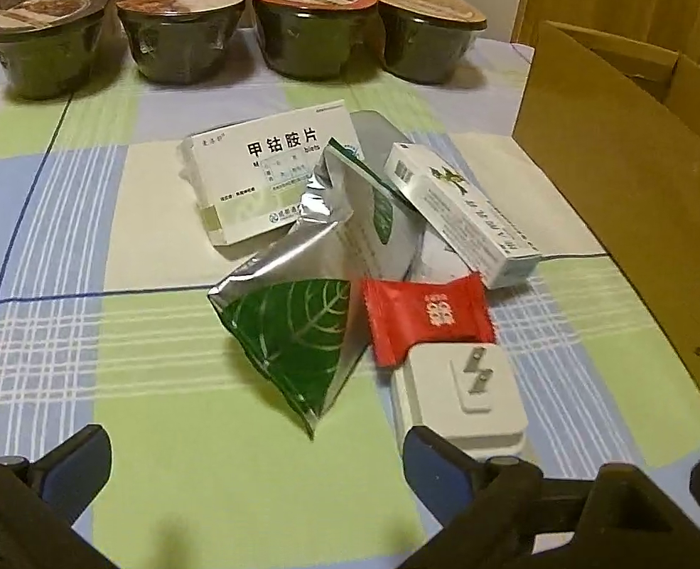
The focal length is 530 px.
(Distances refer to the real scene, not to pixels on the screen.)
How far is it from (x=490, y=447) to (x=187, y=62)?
1.424ft

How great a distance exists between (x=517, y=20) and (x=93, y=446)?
0.847 m

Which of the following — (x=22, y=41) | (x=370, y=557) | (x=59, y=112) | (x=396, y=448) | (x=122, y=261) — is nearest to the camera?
(x=370, y=557)

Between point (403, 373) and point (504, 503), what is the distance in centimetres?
18.2

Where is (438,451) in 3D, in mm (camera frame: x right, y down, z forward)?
(22, 40, 123)

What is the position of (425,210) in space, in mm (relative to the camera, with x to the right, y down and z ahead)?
(52, -50, 358)

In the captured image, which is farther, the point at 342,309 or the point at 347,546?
the point at 342,309

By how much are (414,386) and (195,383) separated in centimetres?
11.1

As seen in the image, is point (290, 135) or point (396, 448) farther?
point (290, 135)

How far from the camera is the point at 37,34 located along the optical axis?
38.5 cm

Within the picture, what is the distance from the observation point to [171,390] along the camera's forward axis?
256mm

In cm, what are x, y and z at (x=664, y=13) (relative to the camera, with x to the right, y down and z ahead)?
(61.4, -50.1, 77.4)

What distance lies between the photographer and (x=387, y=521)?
0.225m

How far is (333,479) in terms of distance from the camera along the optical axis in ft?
0.776

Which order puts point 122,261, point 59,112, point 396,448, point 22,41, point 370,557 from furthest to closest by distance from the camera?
point 59,112 → point 22,41 → point 122,261 → point 396,448 → point 370,557

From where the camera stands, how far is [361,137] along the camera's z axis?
41.6 cm

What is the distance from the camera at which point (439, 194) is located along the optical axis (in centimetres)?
34.4

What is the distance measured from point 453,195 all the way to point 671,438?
0.212m

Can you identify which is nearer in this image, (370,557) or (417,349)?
(370,557)

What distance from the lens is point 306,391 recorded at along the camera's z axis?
256mm

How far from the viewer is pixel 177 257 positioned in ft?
1.068

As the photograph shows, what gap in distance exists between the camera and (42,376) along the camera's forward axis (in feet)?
0.807

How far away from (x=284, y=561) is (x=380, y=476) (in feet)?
0.202
